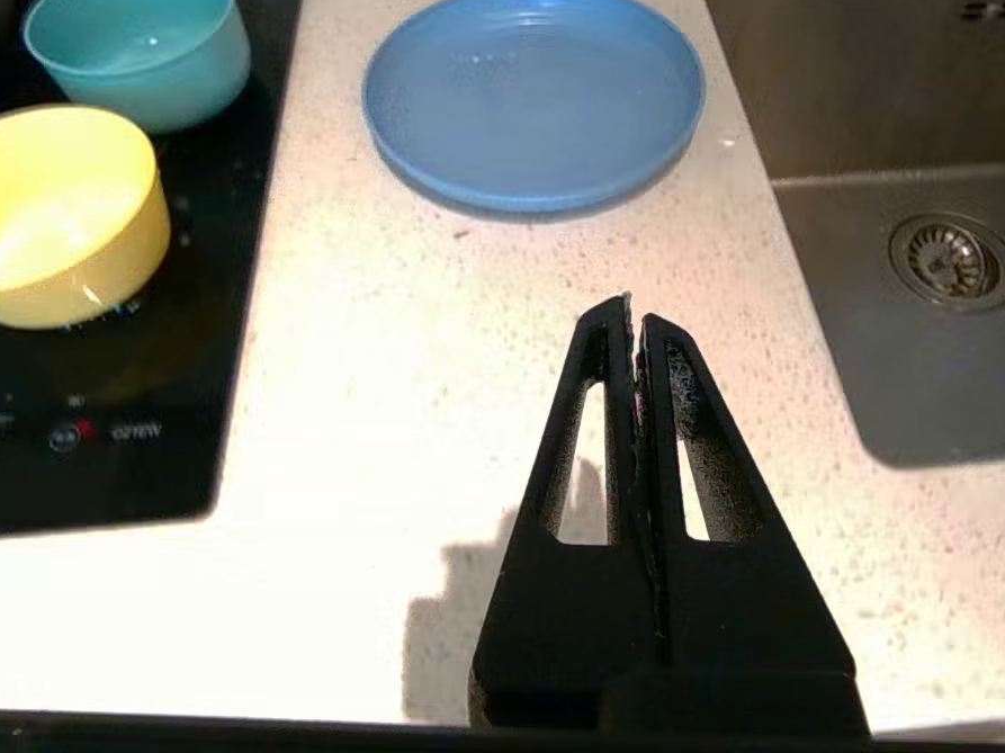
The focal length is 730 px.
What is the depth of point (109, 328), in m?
0.37
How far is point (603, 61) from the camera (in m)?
0.48
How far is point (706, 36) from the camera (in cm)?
51.5
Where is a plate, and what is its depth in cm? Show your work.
Location: (531, 96)
Opposite edges: (362, 99), (703, 99)
Apparent span = 703 - 362 = 341 px
Real span ~ 20.5 cm
Depth = focal length * real span / apparent span = 730 * 20.5 / 341 = 43.9 cm
